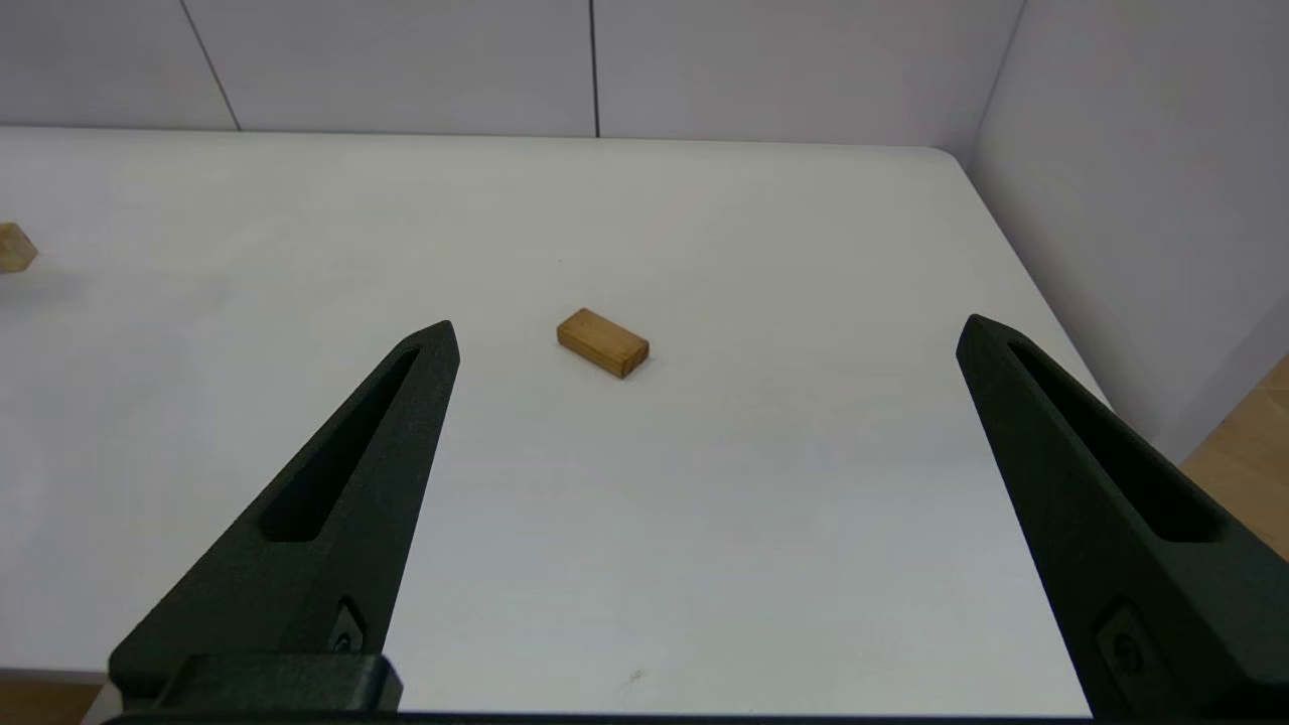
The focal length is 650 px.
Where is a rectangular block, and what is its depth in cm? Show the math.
Pixel: (602, 343)
Edges: (564, 321), (640, 364)
Apparent size = sqrt((640 - 564)^2 + (364 - 321)^2) = 87 px
Real size: about 6.1 cm
Distance from the camera = focal length * real size / apparent size = 650 * 6.1 / 87 = 45.6 cm
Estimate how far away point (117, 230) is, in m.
0.568
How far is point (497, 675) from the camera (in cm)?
28.8
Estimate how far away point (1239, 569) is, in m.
0.071
